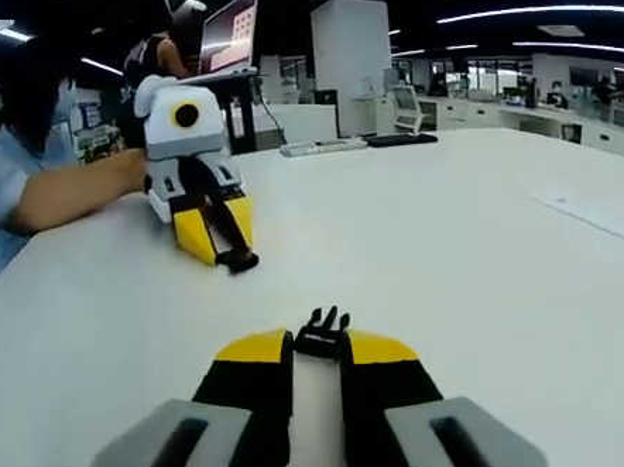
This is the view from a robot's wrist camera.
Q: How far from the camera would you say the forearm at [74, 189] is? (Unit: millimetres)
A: 284 mm
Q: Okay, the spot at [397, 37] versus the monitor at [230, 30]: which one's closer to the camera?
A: The monitor at [230, 30]
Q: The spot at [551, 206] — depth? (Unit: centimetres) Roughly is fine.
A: 23 cm
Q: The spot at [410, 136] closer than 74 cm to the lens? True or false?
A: True
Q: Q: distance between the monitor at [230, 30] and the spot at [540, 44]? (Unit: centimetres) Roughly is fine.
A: 562 cm
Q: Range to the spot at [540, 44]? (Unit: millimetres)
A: 3226 mm
